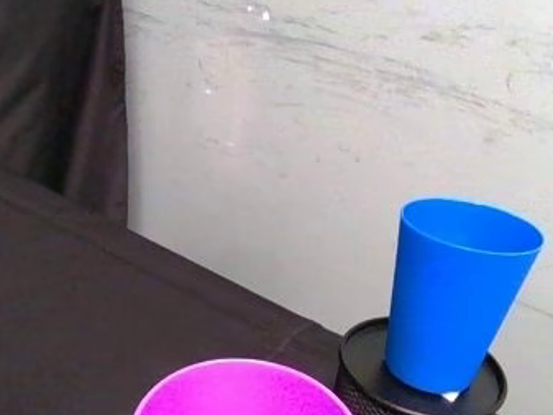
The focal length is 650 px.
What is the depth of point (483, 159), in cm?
66.3
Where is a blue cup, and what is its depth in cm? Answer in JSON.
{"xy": [465, 251], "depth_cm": 27.2}
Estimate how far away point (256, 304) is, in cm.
55.7
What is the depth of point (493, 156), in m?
0.655
